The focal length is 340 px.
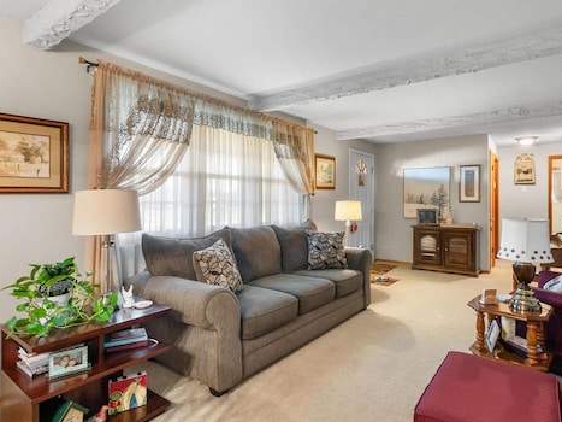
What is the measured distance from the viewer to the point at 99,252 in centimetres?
272

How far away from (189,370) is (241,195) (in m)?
1.89

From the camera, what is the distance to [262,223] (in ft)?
13.7

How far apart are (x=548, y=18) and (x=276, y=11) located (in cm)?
178

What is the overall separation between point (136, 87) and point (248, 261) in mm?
1844

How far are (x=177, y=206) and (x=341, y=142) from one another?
333cm

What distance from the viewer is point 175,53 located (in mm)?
2838

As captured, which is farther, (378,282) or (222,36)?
(378,282)

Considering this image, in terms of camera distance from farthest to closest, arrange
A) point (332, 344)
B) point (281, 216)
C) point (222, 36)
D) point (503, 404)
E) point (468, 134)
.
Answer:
1. point (468, 134)
2. point (281, 216)
3. point (332, 344)
4. point (222, 36)
5. point (503, 404)

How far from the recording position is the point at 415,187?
6417 mm

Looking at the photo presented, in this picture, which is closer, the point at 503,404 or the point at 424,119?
the point at 503,404

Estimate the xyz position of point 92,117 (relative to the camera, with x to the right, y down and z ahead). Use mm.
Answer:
(-1412, -708, 2704)

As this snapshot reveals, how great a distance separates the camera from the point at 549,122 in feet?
15.2

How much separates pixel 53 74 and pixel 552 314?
13.0 feet

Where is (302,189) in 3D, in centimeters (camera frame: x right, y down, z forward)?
(31, -29, 467)

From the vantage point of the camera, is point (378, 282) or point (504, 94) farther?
point (378, 282)

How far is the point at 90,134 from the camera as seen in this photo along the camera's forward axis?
2.70 m

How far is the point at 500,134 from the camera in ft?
18.5

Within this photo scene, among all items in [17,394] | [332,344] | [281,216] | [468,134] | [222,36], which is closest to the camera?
[17,394]

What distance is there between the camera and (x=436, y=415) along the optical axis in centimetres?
142

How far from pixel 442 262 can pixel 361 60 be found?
13.8 feet

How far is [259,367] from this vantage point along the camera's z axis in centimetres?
262

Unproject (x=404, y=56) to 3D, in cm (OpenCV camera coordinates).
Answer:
(103, -129, 274)
